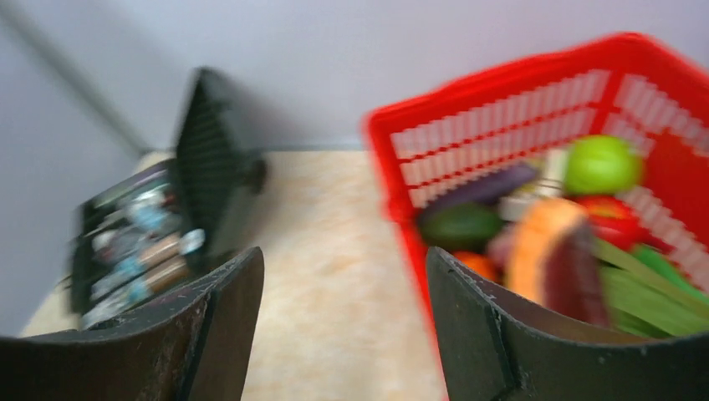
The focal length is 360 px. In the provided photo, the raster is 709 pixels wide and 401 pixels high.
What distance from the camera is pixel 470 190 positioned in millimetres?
452

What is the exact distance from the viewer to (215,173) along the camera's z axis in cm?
60.8

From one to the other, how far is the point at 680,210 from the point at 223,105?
60.9 centimetres

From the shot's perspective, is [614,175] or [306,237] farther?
[306,237]

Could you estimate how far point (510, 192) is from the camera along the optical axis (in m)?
0.45

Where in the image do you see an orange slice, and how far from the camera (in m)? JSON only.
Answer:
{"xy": [543, 243], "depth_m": 0.319}

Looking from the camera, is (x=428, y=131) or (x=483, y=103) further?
(x=428, y=131)

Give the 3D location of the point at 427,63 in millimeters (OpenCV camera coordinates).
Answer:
(117, -224, 578)

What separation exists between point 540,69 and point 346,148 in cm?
41.0

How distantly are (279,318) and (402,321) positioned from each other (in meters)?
0.19

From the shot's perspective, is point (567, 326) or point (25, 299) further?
point (25, 299)

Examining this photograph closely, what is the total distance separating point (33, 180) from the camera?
27.70 inches

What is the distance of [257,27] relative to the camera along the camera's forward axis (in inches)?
23.31

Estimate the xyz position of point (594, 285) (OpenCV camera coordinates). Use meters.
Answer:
(0.201, 0.069, 0.299)

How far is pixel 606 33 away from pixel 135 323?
61.9 centimetres

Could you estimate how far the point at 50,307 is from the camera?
664 millimetres

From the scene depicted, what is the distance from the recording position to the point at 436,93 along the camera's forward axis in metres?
0.40

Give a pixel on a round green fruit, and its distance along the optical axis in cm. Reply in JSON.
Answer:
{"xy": [601, 165], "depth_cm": 40.2}

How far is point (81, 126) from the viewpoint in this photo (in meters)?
0.79
